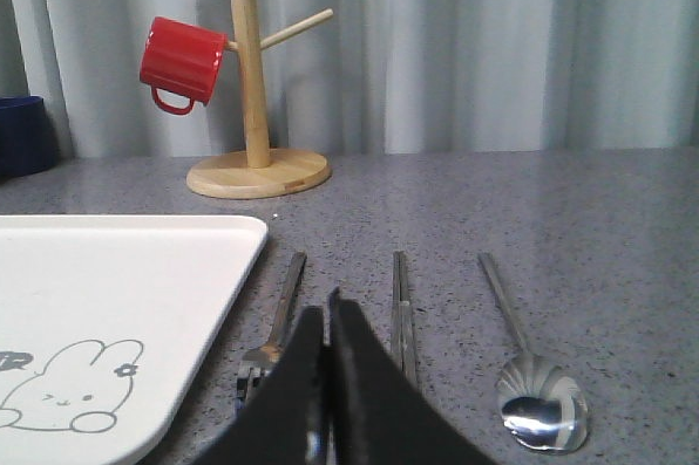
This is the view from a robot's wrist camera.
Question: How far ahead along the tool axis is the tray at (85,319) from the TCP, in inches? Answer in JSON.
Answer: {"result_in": 7.8}

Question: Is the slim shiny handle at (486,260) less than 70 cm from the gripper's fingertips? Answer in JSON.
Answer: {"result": true}

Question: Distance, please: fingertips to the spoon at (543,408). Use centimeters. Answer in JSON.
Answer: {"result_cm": 17.1}

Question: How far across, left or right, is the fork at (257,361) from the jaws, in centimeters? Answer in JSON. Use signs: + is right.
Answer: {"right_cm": -3.3}

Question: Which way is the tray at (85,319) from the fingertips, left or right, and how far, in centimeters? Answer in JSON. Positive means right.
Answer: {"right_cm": -14.5}

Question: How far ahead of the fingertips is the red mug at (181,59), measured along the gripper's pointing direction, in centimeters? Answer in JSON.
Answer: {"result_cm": 42.9}

